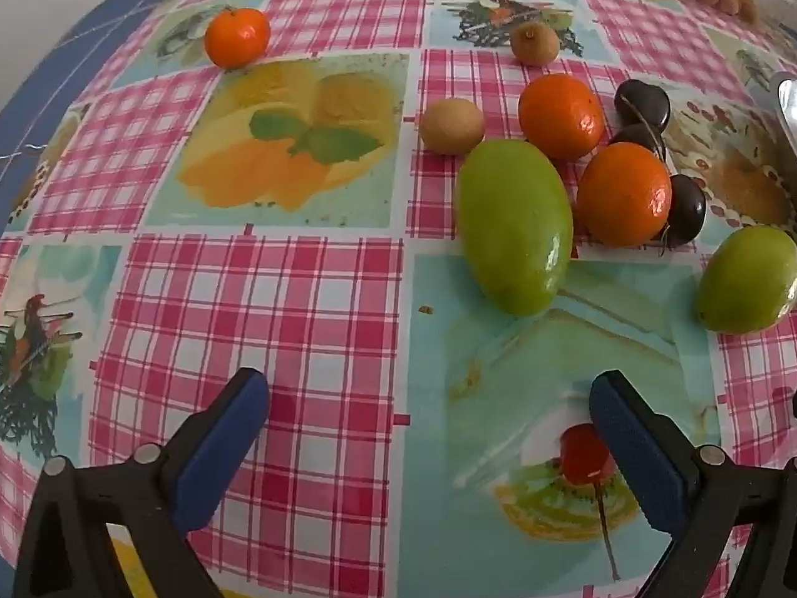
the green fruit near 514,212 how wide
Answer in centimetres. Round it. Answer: 3
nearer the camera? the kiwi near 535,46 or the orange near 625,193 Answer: orange
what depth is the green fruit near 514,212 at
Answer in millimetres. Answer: 102
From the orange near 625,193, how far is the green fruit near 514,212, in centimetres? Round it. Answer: 4
